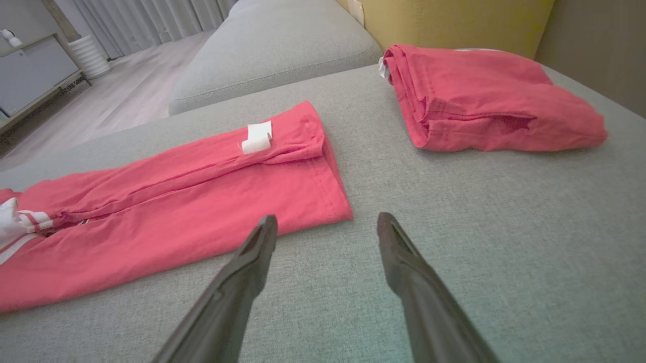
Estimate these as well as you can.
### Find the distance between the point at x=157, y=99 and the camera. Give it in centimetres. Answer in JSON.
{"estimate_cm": 165}

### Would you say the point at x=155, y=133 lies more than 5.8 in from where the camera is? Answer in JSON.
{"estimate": true}

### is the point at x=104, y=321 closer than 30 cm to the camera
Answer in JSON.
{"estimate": true}

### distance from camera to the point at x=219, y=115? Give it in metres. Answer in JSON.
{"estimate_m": 0.35}

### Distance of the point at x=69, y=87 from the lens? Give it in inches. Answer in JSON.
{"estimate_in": 96}

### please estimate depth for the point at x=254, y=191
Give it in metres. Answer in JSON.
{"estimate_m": 0.22}

